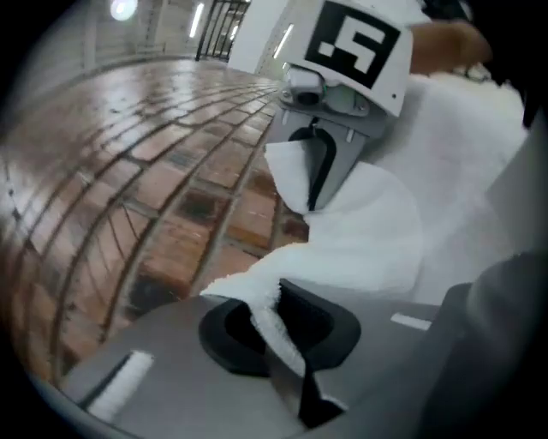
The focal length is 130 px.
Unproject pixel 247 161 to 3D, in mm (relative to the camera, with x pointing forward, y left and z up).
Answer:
(188, 43, 88)

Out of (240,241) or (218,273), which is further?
(240,241)

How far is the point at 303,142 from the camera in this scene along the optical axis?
122 mm

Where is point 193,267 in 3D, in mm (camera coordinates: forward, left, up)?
(94, 69, -41)

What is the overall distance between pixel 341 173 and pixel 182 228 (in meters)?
0.164

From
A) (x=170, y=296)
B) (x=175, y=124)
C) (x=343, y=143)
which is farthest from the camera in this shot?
(x=175, y=124)

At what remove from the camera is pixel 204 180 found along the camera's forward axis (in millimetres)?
140

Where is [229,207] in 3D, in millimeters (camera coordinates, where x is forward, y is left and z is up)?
(137, 50, 12)

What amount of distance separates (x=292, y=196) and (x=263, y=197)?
0.038m

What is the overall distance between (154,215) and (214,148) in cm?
13.2

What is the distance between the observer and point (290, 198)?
6.03 inches

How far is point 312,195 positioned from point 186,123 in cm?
25.9

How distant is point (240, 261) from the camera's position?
0.114 metres

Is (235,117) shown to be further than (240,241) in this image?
Yes

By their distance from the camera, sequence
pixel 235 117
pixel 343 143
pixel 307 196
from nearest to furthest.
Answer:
pixel 343 143 → pixel 307 196 → pixel 235 117

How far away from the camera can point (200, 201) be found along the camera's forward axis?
12.6 cm

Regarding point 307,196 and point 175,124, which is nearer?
point 307,196

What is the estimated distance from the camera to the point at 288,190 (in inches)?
5.85

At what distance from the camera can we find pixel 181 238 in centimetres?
10.0

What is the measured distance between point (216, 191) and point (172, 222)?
5.8cm

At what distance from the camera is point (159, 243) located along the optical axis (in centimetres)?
9.0

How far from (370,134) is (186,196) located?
190 mm

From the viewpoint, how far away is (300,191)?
14.5 cm
